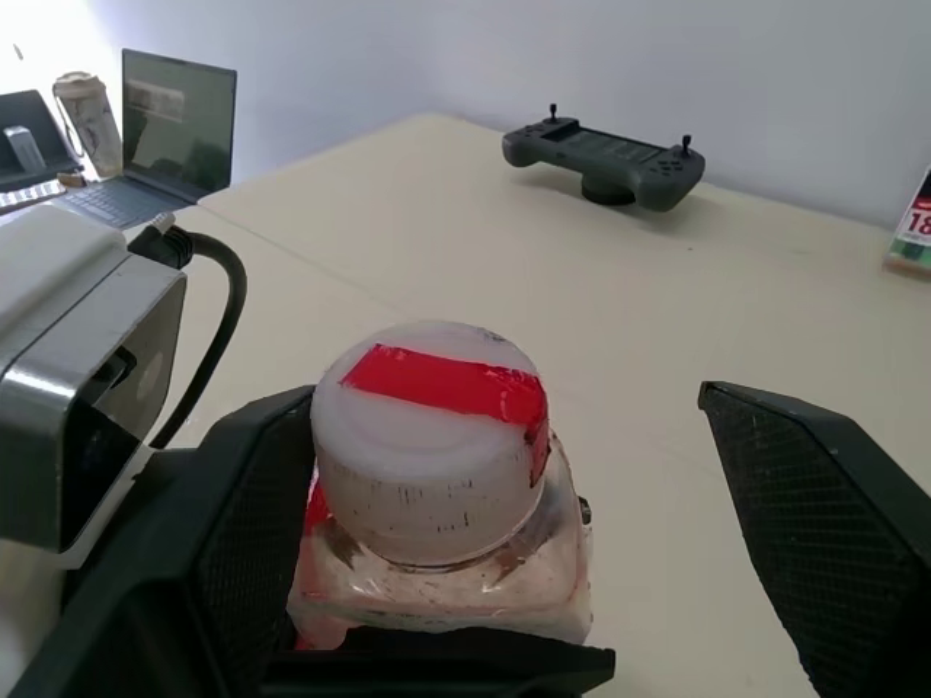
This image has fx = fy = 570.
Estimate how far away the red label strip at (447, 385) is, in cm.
9.5
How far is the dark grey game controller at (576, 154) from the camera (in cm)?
59.6
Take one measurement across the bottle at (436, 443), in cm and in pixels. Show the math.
Actual span ≈ 5.5 cm
Opposite edges: (434, 322), (440, 631)
Apparent span = √((440 − 434)² + (631 − 322)²) = 309 px
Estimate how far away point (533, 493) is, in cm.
9.0
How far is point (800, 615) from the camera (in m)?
0.074
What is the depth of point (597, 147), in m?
0.586
